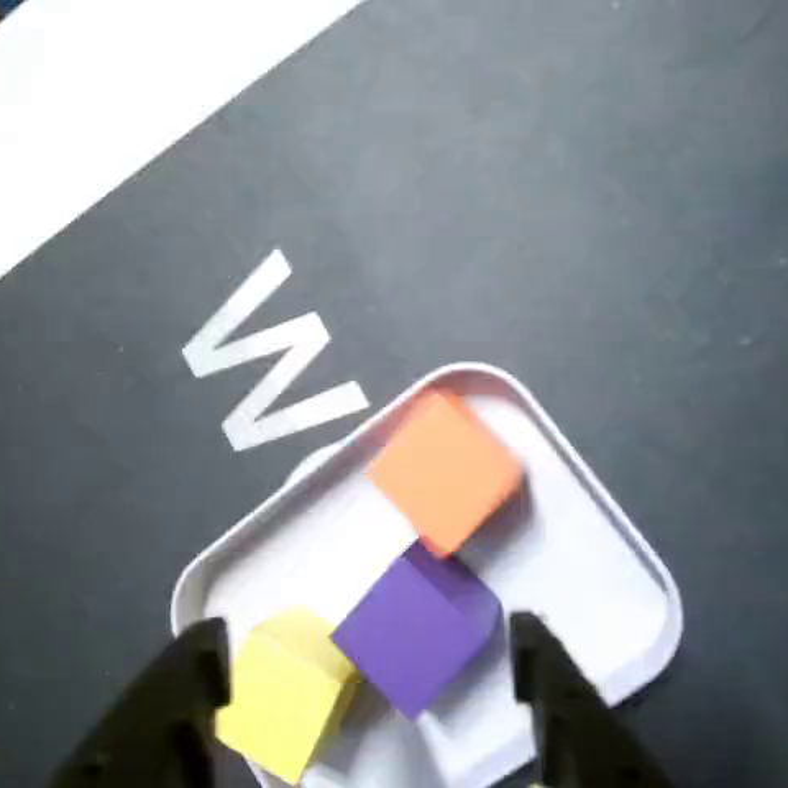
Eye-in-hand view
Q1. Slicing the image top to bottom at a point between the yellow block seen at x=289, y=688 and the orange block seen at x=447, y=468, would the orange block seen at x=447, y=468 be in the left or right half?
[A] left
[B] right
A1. [B]

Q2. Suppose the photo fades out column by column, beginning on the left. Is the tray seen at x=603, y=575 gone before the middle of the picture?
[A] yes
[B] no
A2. [B]

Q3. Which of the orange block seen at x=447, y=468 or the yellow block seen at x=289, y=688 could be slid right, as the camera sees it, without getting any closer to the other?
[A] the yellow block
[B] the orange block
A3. [B]

